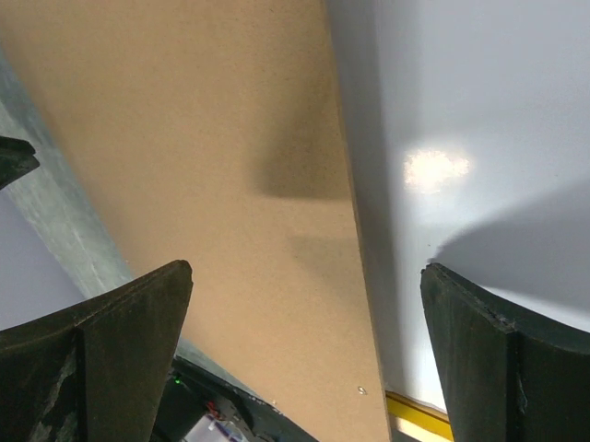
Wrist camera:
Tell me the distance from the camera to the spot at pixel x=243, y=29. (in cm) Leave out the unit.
14.4
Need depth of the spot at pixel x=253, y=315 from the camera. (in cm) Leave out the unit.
28.7
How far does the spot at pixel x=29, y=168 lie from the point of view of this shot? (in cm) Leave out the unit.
35.4
